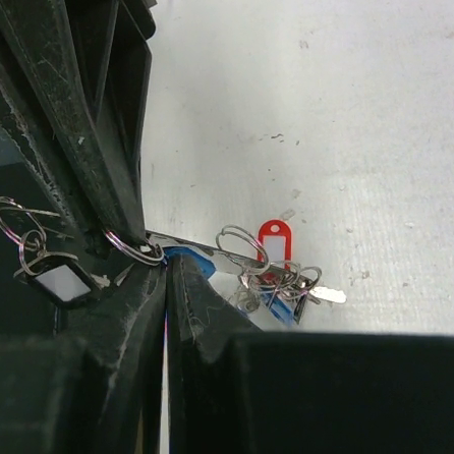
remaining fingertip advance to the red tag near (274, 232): 10.1 cm
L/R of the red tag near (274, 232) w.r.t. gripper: Right
